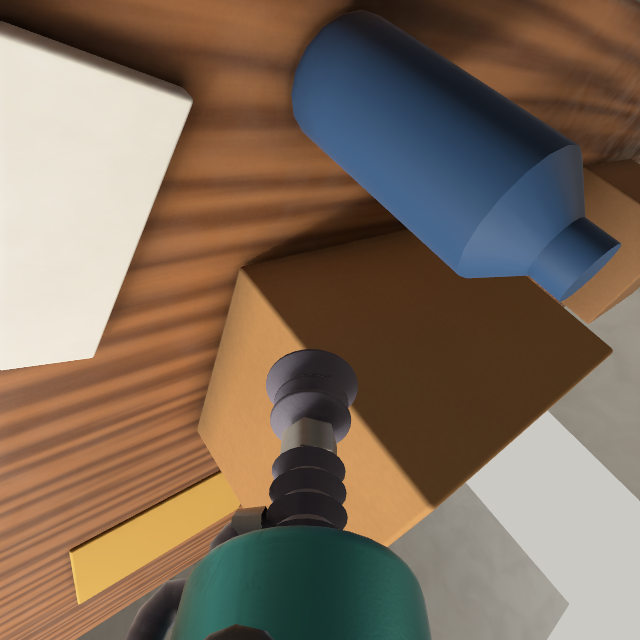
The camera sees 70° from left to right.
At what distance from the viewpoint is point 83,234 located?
0.28 metres

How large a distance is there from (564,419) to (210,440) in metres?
5.77

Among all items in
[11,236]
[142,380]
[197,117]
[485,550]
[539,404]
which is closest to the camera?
[11,236]

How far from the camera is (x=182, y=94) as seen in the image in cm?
25.4

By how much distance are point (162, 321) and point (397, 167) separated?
257 mm

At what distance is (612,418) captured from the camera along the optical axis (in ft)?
16.31

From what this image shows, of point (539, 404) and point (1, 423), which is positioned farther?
point (539, 404)

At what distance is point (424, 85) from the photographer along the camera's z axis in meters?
0.25

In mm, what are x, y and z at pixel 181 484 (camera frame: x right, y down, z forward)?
(-225, 268, 739)

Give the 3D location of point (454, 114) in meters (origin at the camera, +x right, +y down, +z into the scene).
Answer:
(0.070, -0.107, 0.238)

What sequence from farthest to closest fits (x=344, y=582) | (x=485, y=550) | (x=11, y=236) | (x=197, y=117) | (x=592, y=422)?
(x=485, y=550)
(x=592, y=422)
(x=197, y=117)
(x=11, y=236)
(x=344, y=582)

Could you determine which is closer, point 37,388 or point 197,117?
point 197,117

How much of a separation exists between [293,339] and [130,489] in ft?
1.34

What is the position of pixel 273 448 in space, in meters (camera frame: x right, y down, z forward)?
(-0.047, 0.131, 0.462)

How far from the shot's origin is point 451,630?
551.1cm

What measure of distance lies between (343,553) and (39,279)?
0.29 metres

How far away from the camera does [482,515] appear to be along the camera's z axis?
6751 mm

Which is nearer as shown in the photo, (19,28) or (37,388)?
(19,28)

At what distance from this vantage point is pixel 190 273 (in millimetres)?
387

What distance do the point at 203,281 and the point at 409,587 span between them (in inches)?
14.37

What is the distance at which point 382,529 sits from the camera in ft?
1.18

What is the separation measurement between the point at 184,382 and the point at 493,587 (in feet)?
22.95

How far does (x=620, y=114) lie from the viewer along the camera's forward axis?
29.16 inches
